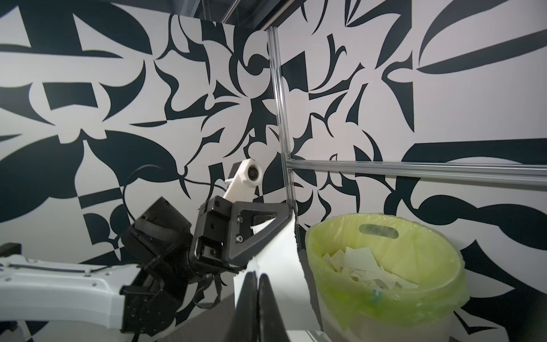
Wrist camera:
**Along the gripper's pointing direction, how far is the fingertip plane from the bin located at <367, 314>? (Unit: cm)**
approx. 11.1cm

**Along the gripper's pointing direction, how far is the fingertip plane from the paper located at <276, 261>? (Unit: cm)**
approx. 5.7cm

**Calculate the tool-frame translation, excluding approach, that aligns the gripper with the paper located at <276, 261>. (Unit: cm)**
1.1cm right, 5.5cm down

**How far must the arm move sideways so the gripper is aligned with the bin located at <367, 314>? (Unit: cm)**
15.9cm right

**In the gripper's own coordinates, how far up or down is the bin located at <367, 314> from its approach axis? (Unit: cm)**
22.5cm down

